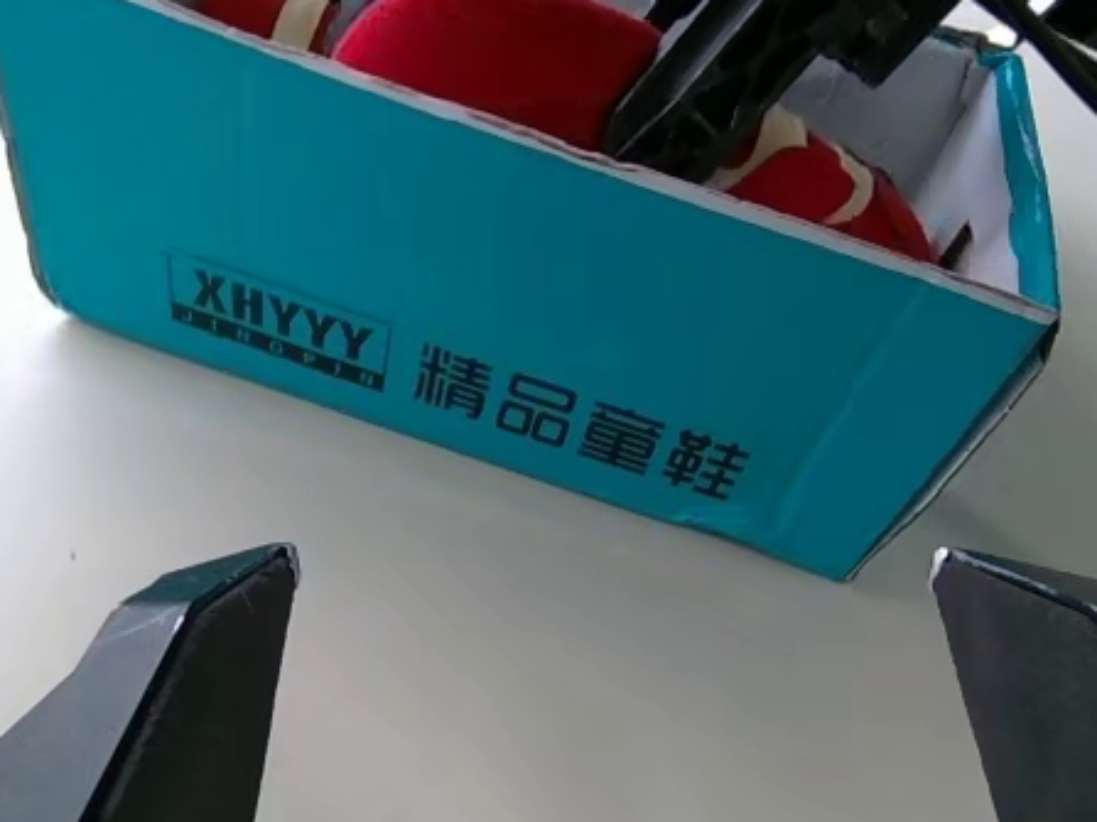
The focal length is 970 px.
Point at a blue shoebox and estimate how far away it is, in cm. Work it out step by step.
Location: (487, 384)
Endpoints: (18, 195), (1049, 330)
Apparent span = sqrt((1049 - 18)**2 + (330 - 195)**2) = 1040 px
True span ~ 21.7 cm
Depth = focal length * true span / apparent span = 970 * 21.7 / 1040 = 20.2 cm
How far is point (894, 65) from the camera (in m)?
0.201
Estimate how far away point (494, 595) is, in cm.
21.7
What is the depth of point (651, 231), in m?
0.181
